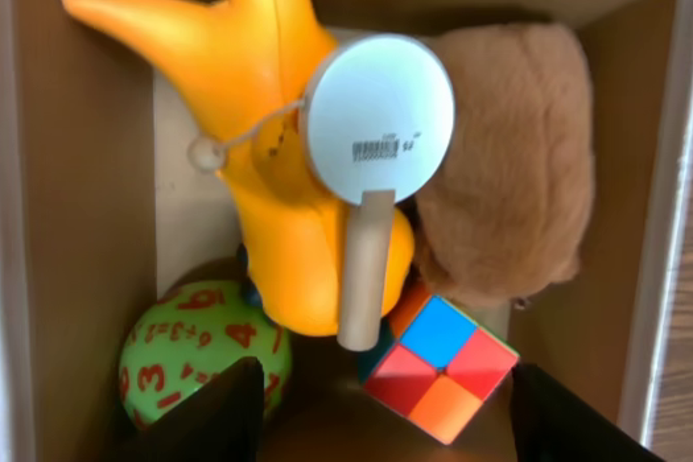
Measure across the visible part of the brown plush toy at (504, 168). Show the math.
Actual size ≈ 9.5 cm
Opposite edges: (504, 25), (504, 302)
Apparent size = 302 − 25 = 277 px
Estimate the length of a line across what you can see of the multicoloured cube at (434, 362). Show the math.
Actual size ≈ 5.0 cm
Opposite edges: (397, 412), (468, 317)
Apparent size = √((468 − 397)² + (412 − 317)²) = 119 px
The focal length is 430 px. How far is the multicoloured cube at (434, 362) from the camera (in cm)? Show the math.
Distance = focal length × actual size / apparent size = 430 × 5.0 / 119 = 18.1 cm
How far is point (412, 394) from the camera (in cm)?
17.6
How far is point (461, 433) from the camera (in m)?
0.20
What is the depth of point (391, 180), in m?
0.12
